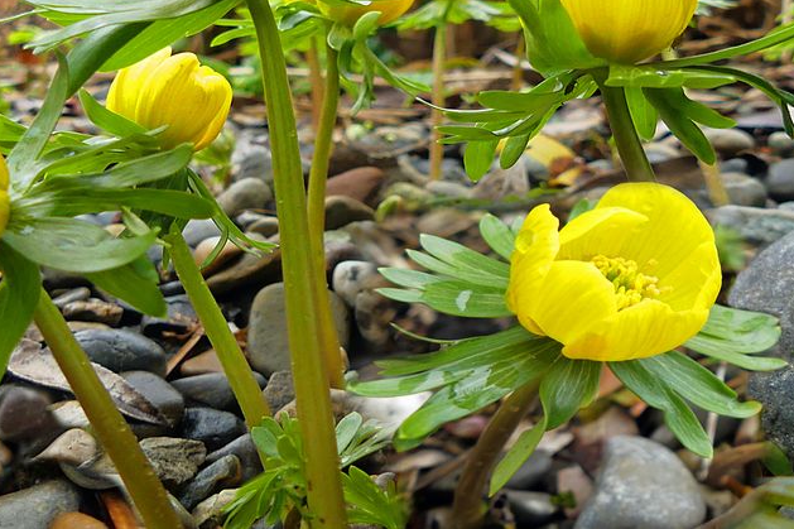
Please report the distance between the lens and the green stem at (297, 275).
approx. 17.1 centimetres
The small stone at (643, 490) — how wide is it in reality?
approx. 1.6 centimetres
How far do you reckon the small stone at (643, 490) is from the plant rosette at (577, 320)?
approx. 6.9 centimetres
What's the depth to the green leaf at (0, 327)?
approx. 16.3 centimetres
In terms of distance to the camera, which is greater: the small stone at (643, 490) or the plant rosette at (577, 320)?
the small stone
